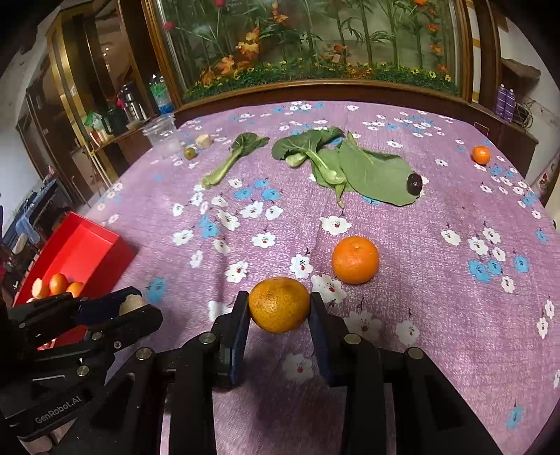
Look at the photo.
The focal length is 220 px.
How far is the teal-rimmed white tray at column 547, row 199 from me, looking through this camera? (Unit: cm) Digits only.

Not in view.

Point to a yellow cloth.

No yellow cloth in view.

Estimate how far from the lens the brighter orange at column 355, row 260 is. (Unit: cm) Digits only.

13.3

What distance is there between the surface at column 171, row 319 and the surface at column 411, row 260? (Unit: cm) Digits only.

19.9

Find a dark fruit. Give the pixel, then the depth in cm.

column 415, row 184, 18.8 centimetres

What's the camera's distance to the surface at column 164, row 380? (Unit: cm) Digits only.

6.1

